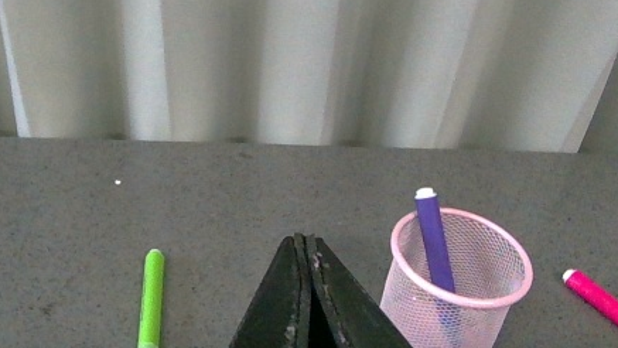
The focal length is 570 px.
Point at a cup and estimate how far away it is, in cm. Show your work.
Location: (451, 328)
Edges: (393, 261), (502, 323)
Size in pixels = sqrt((502 - 393)**2 + (323 - 261)**2) = 125 px
Real size ~ 7.8 cm
Depth = focal length * real size / size in pixels = 570 * 7.8 / 125 = 35.6 cm
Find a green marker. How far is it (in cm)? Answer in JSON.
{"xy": [153, 273], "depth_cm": 45.9}
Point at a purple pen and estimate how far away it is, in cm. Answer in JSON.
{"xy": [427, 201], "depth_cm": 38.8}
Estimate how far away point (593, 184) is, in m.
0.623
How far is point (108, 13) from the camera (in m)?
0.603
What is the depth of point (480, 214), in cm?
56.5
